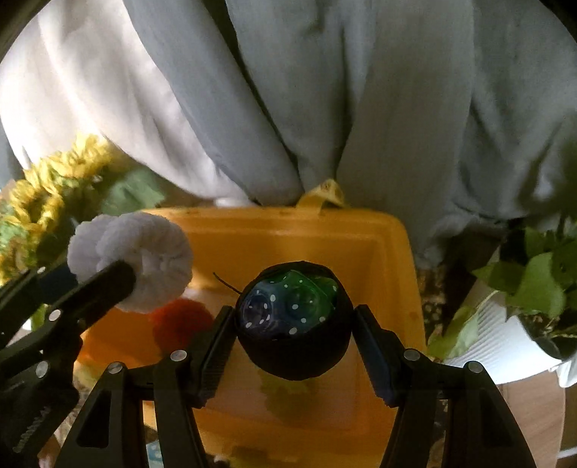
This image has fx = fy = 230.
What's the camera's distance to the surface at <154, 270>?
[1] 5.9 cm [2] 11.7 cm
2
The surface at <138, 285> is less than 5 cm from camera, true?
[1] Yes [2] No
2
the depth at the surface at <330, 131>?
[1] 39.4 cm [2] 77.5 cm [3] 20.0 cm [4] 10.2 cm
3
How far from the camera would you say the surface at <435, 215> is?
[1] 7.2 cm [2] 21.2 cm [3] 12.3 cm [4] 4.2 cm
2
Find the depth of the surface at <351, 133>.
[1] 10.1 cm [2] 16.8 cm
2
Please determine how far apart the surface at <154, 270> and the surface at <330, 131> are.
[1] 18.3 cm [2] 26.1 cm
1
